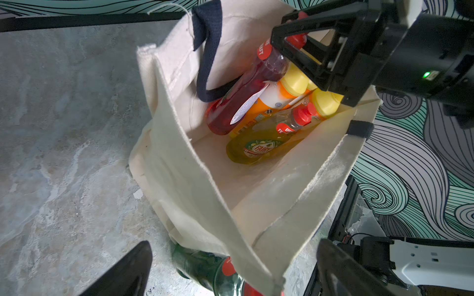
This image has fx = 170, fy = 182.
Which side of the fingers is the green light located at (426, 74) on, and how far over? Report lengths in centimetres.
About 16.2 cm right.
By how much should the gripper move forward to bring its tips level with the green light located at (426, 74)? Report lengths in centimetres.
Roughly 8.9 cm ahead of the tips.
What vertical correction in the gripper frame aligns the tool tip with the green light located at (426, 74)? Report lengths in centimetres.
It's 7.9 cm up.
